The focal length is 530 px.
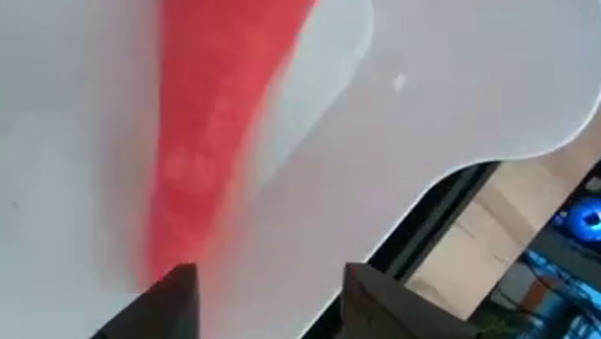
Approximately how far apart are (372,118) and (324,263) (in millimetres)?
54

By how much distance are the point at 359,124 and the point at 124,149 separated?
8.2cm

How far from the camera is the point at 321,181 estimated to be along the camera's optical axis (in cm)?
19.9

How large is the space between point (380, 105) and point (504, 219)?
17.6 centimetres

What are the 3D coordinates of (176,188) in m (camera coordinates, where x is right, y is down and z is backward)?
(-0.043, 0.006, -0.179)

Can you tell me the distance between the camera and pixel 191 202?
18.5 centimetres

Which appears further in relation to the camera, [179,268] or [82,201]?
[82,201]

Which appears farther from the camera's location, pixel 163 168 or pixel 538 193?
pixel 538 193

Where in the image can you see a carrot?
[223,82]

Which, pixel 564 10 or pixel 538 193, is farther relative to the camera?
pixel 538 193

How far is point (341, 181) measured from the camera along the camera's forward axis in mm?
196

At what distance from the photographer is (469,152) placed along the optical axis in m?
0.173

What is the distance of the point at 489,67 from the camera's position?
6.55 inches

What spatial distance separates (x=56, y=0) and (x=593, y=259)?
1.663 meters

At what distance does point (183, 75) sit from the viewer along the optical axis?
159mm

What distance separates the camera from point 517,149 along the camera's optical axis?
0.164 m

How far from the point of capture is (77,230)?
16.7 cm

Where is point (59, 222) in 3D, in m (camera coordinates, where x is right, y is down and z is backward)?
(-0.078, 0.017, -0.162)
